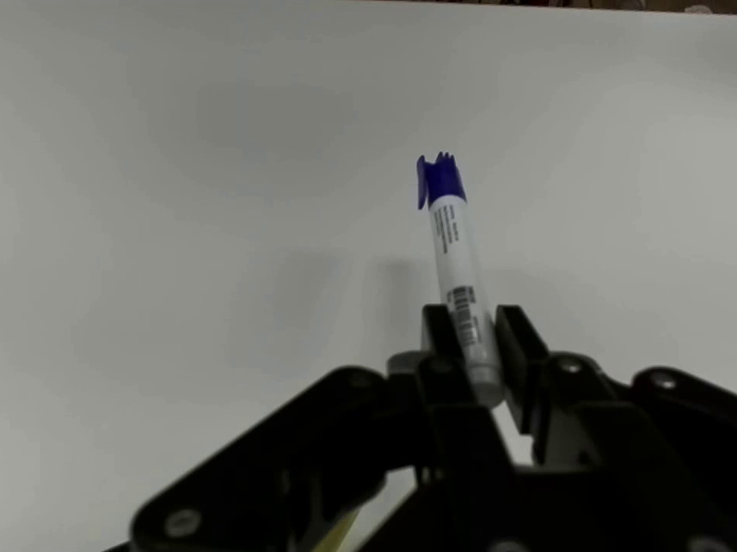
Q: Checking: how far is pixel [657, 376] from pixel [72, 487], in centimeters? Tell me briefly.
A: 22.7 centimeters
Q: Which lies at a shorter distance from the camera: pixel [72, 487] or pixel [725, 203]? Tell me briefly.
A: Should be pixel [72, 487].
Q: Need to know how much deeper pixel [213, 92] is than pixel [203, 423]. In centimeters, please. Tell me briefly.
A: Something like 10.2 centimeters.
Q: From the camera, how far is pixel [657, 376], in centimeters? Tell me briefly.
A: 12.0 centimeters from the camera.
